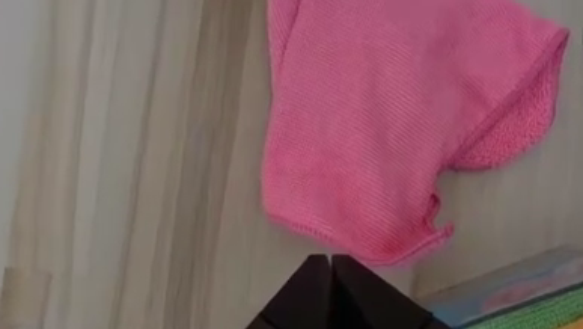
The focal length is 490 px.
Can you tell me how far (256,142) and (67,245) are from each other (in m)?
0.121

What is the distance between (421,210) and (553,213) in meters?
0.095

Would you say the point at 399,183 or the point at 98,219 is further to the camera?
the point at 98,219

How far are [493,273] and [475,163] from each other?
0.064m

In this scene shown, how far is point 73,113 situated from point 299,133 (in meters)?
0.130

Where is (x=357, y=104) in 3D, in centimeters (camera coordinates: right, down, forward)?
(3.3, -2.9, 24.6)

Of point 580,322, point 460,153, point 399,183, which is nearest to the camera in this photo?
point 580,322

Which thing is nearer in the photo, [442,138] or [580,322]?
[580,322]

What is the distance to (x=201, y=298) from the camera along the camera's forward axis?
0.271 m

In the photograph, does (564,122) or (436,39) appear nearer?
(436,39)

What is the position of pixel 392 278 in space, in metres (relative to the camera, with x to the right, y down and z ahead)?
(0.058, 0.065, 0.276)

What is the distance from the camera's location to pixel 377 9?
0.253 m

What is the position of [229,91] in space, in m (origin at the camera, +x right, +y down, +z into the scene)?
(-0.035, -0.041, 0.281)

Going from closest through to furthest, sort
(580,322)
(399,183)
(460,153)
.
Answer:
(580,322) < (399,183) < (460,153)

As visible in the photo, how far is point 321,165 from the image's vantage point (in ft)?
0.807

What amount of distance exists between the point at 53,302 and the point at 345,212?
171mm

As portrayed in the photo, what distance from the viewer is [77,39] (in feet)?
0.918

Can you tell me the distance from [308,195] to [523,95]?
0.137 meters

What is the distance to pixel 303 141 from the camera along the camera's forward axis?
0.249m

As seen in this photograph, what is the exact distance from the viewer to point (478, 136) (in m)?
0.273

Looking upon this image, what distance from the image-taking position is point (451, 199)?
0.923 ft

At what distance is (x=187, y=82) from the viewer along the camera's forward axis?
0.920 feet

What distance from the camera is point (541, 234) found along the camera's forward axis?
28.2 cm
